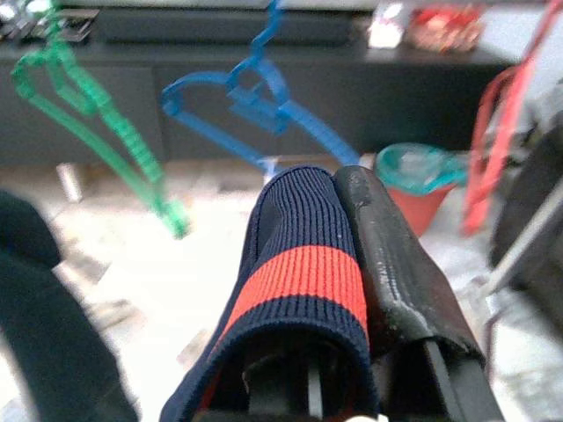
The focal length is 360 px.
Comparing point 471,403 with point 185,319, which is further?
point 185,319

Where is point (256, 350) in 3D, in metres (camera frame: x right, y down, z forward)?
(-0.006, 0.032, 0.079)

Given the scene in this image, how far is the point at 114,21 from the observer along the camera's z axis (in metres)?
1.014

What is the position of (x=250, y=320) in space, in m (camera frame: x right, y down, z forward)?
(-0.007, 0.025, 0.078)

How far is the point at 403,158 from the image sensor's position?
1.059 meters

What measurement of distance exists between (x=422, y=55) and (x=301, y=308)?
120.9 centimetres

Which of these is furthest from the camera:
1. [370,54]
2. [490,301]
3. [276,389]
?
[370,54]

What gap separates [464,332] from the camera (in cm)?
9.0

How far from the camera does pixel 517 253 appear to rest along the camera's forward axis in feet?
2.204

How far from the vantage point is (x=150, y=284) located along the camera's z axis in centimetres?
105.9

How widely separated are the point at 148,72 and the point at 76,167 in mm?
593

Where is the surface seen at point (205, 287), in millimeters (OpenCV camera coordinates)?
(-228, 237, 1060)

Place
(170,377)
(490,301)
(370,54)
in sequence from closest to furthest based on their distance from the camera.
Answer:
(490,301) → (170,377) → (370,54)

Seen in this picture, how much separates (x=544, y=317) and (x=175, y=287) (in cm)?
106.0

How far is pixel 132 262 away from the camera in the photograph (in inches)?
44.01

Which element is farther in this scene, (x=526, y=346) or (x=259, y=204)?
(x=526, y=346)

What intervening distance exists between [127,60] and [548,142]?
3.634ft

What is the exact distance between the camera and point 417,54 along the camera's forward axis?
3.626 ft

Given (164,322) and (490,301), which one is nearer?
(490,301)

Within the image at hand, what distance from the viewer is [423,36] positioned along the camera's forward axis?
1173 millimetres

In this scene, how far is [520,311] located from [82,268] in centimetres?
130.8

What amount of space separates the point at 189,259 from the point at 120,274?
20.6cm

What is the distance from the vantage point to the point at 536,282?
966mm
